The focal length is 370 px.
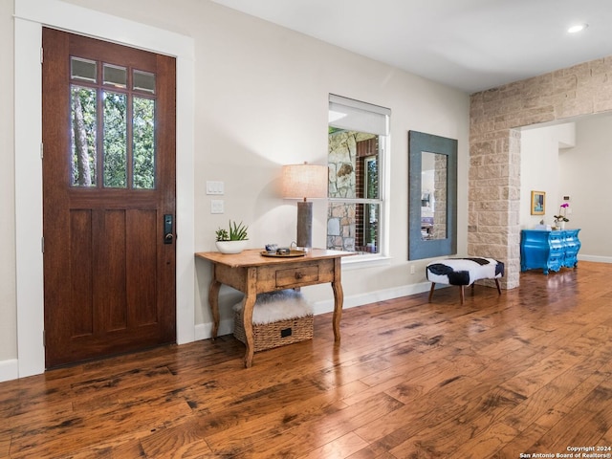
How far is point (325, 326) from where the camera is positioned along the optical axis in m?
3.40

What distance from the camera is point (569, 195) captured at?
817 cm

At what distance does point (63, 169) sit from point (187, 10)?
5.11ft

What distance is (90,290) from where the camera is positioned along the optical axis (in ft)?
8.39

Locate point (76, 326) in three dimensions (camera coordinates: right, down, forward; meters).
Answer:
(-1.57, 0.66, 2.51)

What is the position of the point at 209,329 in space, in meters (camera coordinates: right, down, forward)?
(-0.80, 0.83, 3.06)

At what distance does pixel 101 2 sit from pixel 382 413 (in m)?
3.19

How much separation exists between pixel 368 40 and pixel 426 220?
2.34 meters

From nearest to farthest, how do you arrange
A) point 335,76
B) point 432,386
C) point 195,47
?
point 432,386, point 195,47, point 335,76

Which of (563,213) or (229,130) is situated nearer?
(229,130)

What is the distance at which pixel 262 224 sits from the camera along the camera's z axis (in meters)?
3.32

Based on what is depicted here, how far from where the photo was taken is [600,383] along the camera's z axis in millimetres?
2273

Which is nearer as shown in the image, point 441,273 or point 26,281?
point 26,281

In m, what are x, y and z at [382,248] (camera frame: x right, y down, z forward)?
(0.94, 0.23, 4.46)

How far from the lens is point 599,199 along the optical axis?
7754mm

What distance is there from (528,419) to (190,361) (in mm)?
2078

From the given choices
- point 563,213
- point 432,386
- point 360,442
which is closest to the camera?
point 360,442

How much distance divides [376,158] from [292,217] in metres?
1.57

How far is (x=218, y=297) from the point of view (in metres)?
3.10

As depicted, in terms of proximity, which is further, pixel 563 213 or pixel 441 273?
pixel 563 213

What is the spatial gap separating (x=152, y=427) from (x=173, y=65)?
97.3 inches

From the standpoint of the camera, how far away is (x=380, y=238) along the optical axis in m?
4.46

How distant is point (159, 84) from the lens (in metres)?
2.77
